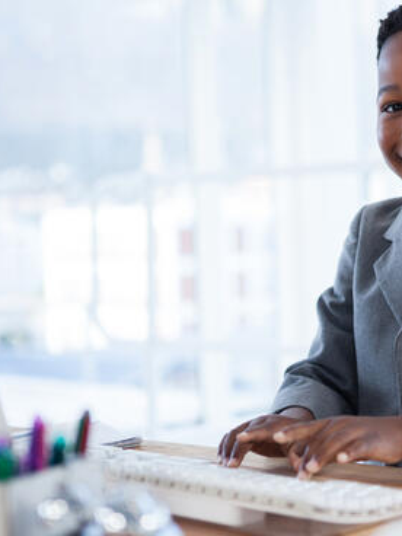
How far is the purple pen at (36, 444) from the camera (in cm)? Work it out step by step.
Edges: (40, 417), (35, 471)
Actual size parallel to the image plane ≈ 3.6 cm
Size in the image = sqrt((40 - 35)^2 + (471 - 417)^2) = 54 px
Focal length ≈ 900 px
Distance from the camera = focal length * actual size / size in the image = 900 * 3.6 / 54 = 60.0 cm
